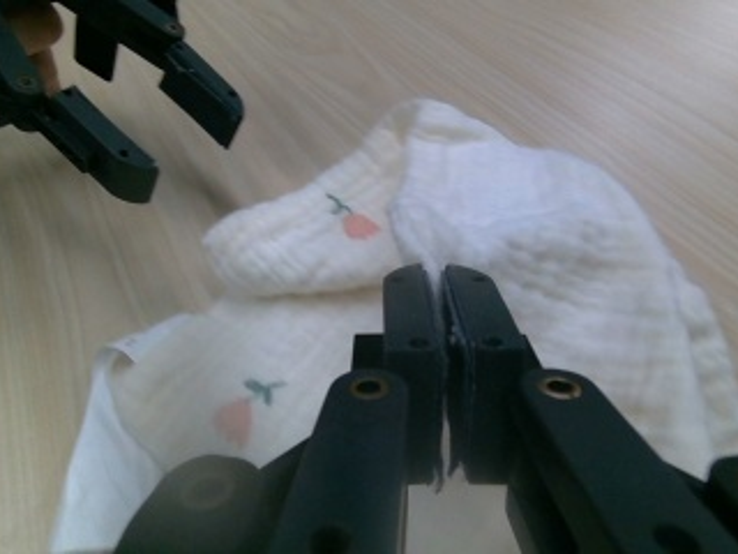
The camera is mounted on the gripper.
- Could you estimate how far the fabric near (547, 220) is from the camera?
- 16.8 cm.
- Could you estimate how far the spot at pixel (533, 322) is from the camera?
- 16.2 cm.
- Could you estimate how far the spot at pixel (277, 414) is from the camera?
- 17.5 cm.
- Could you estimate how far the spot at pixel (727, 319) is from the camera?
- 18.0 cm.
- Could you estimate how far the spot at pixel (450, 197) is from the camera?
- 18.1 cm.
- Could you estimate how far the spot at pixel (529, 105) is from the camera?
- 27.4 cm.
